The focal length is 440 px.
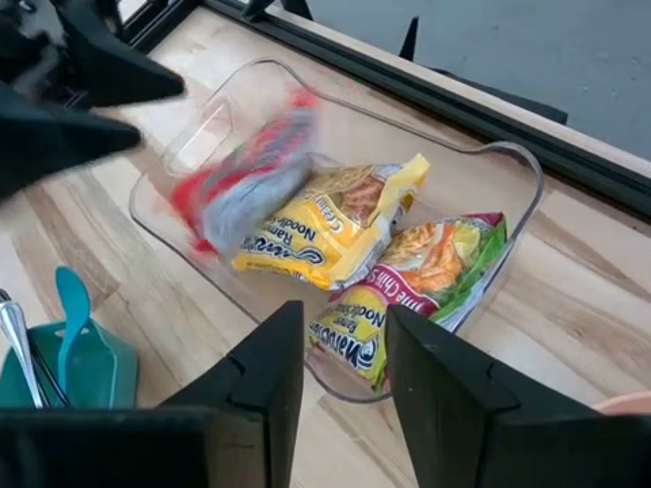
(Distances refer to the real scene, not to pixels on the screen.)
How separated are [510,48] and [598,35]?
0.253 metres

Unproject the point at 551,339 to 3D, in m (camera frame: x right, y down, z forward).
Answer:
(0.149, 0.063, 0.296)

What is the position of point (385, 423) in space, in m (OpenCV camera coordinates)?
(0.041, 0.124, 0.304)

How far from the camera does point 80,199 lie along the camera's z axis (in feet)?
1.712

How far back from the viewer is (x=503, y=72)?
1.470 m

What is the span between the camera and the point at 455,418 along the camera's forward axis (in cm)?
6.7

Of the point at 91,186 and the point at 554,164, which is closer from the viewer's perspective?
the point at 554,164

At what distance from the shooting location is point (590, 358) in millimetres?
284

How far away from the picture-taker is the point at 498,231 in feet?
0.782

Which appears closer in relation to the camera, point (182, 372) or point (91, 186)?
point (182, 372)

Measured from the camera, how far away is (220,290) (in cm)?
39.6

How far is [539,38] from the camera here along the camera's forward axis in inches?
58.52

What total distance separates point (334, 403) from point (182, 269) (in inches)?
7.86

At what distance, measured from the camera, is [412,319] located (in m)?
0.093

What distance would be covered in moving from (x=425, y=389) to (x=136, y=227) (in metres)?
0.452

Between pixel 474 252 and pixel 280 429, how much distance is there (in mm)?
189

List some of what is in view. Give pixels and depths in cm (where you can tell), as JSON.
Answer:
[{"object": "clear container", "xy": [509, 161]}, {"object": "noodle packs", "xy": [326, 222], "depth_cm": 29.5}]

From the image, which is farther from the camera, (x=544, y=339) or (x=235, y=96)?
(x=235, y=96)
